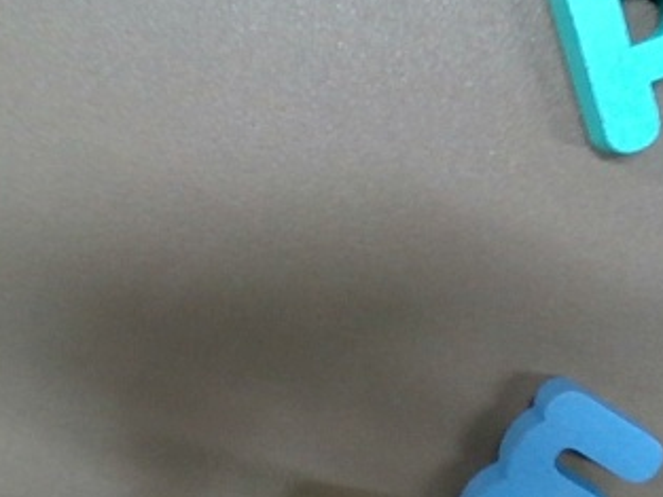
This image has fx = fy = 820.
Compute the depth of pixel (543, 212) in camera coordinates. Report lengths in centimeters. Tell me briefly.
The photo places pixel (543, 212) at a depth of 13.9 centimeters.
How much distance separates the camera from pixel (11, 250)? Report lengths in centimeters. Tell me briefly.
The camera sees pixel (11, 250) at a depth of 13.8 centimeters.
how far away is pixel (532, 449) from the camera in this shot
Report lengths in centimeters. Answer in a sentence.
Relative to the camera, pixel (532, 449) sits at a depth of 13.8 centimeters.
